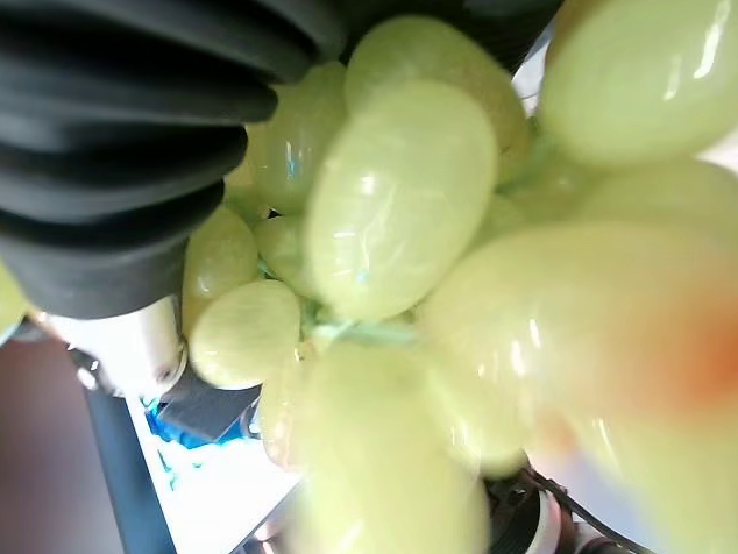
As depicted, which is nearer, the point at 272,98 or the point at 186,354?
the point at 272,98

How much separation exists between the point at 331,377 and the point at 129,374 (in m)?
0.040

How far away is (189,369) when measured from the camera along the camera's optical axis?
0.086 meters

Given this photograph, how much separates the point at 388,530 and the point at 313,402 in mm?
25

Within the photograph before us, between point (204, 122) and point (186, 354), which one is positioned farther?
point (186, 354)

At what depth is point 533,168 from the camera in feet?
0.214

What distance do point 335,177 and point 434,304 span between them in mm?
29

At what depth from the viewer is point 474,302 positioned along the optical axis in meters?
0.062

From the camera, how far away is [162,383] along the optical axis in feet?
0.252

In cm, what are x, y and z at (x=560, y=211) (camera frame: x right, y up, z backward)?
(3.1, 1.1, -6.3)

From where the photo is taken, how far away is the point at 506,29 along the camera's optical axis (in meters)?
0.086

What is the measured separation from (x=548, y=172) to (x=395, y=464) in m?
0.056

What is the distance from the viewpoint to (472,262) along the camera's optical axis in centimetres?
6.4

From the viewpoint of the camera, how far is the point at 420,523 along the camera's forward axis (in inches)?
2.40

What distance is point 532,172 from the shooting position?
0.214 feet

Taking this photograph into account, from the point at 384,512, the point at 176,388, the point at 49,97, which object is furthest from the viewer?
the point at 176,388

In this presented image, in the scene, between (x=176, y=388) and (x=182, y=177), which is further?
(x=176, y=388)

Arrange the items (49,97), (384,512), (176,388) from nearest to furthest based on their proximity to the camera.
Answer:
(49,97) → (384,512) → (176,388)

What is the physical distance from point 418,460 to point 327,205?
0.152 ft

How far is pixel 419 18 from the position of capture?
0.062 metres

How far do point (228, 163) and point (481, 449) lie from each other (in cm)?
6.3

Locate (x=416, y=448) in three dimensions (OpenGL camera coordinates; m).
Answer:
(0.008, -0.030, -0.063)

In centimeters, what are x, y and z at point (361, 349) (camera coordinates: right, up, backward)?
(-0.1, -1.4, -7.1)
